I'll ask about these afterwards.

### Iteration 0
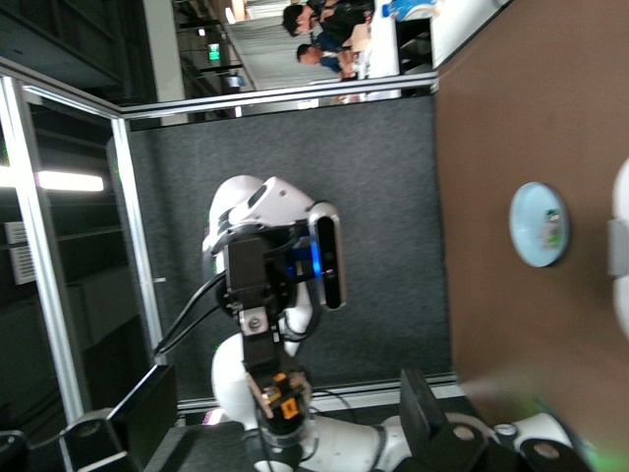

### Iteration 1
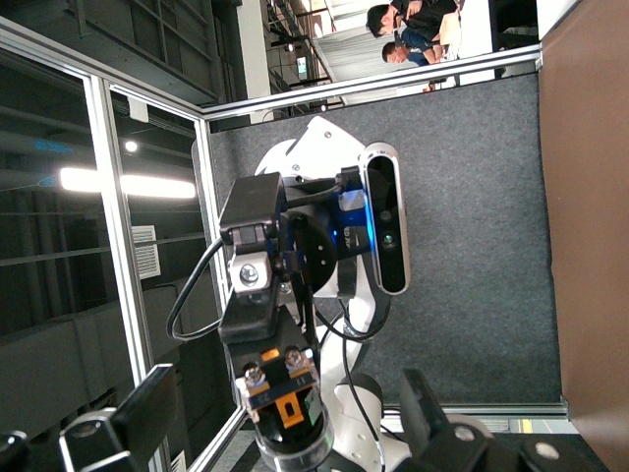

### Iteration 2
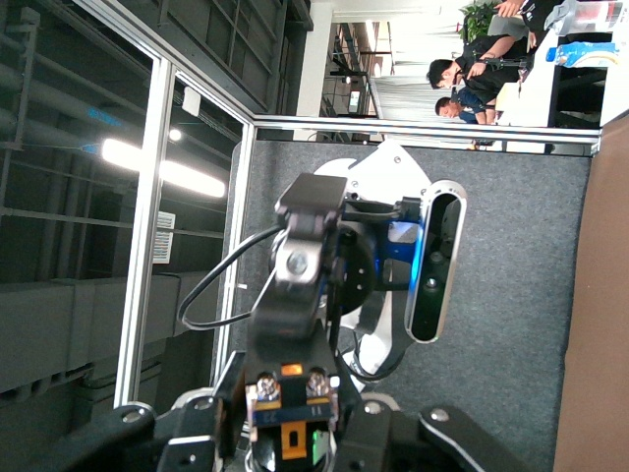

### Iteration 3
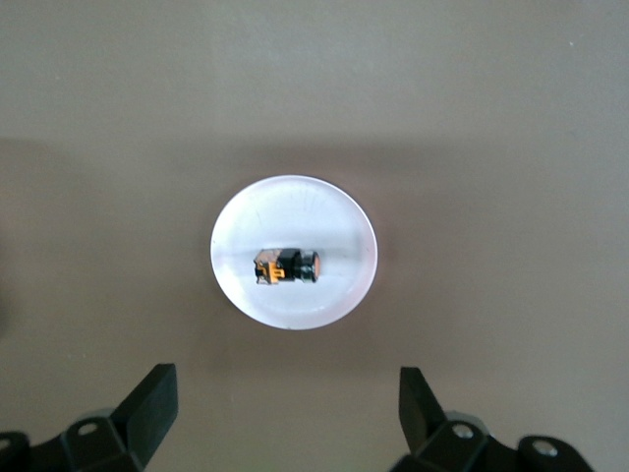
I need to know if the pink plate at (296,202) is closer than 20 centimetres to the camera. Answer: no
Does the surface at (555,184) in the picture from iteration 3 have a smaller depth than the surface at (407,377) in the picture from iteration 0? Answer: no
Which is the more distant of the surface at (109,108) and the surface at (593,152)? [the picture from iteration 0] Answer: the surface at (109,108)
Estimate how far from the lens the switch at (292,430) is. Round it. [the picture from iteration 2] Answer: 13 centimetres
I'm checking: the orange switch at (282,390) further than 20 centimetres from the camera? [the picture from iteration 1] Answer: no
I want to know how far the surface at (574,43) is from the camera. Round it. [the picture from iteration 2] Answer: 112 centimetres
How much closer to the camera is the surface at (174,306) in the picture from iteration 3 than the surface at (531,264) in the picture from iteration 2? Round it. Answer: 78 centimetres
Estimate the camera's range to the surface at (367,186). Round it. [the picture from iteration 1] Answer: 26 centimetres
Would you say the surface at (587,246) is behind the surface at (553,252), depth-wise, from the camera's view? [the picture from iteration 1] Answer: no
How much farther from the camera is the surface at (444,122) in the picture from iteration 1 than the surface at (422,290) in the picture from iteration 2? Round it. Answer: 107 centimetres
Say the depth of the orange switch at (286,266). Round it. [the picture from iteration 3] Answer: 41 centimetres
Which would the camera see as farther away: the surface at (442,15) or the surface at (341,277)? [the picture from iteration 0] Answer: the surface at (442,15)
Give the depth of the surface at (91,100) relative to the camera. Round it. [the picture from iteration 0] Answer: 121 centimetres
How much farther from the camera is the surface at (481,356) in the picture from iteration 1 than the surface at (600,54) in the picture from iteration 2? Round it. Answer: 25 centimetres
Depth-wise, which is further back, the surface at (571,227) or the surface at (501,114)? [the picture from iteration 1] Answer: the surface at (501,114)
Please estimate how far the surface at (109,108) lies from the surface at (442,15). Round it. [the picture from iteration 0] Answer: 117 centimetres
